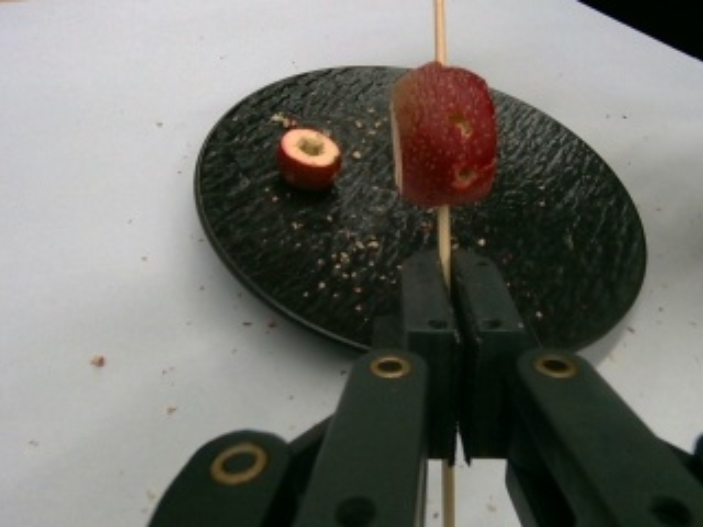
Compute the depth of the spot at 56,282 in camera coordinates. Use a full sentence.
The depth at the spot at 56,282 is 19.1 cm.
Estimate the true distance between the spot at 110,376 and the spot at 528,471. Use a full sentence.
Between the spot at 110,376 and the spot at 528,471, the distance is 14.5 cm.
In this picture, how far from the camera is the spot at 264,51? Use a full sentence.
From where the picture was taken, the spot at 264,51 is about 33.3 cm away.
Taking 29 cm as the threshold, is the spot at 110,376 beyond it from the camera?
no
How distant is the spot at 56,282 from the spot at 561,209? Use a full sentence.
The distance from the spot at 561,209 to the spot at 56,282 is 22.5 cm.
Tell me the distance between the camera and the spot at 561,209. Use a full sentence.
The spot at 561,209 sits 23.3 cm from the camera.
